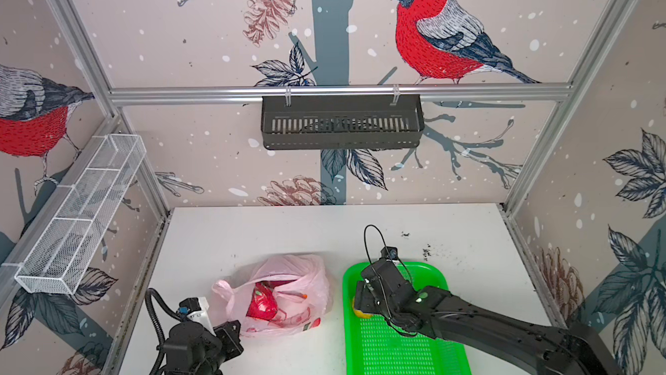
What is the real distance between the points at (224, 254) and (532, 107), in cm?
98.4
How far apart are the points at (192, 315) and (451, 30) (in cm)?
88.5
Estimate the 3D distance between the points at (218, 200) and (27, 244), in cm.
64.4
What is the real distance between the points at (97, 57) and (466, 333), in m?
1.030
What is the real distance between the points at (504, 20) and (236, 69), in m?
0.660
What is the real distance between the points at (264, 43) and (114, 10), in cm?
34.4
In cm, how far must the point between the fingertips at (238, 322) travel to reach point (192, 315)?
13.1
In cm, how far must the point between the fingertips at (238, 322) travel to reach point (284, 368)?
17.7
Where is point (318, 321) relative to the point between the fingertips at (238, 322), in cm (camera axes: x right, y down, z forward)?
18.0, 0.6, 4.3
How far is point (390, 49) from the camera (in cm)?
91.5
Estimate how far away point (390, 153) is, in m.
1.151
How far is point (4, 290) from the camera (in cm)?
61.3
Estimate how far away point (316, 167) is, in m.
1.179
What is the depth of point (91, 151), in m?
0.879
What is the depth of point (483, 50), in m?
0.912
